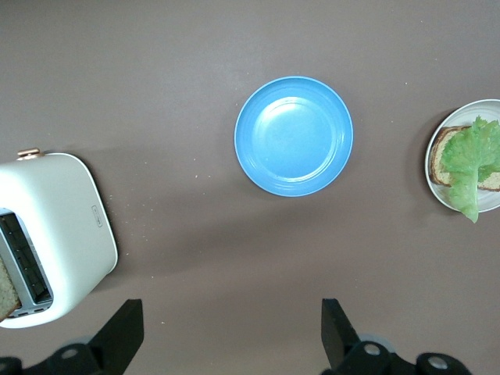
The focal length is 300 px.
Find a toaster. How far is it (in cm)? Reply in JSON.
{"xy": [58, 246], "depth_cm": 39.8}
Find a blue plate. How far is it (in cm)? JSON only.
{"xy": [294, 125], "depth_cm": 51.2}
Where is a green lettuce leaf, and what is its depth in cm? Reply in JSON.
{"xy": [471, 154], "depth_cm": 49.2}
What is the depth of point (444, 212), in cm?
56.2
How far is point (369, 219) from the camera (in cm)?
56.1
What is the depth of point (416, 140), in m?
0.53
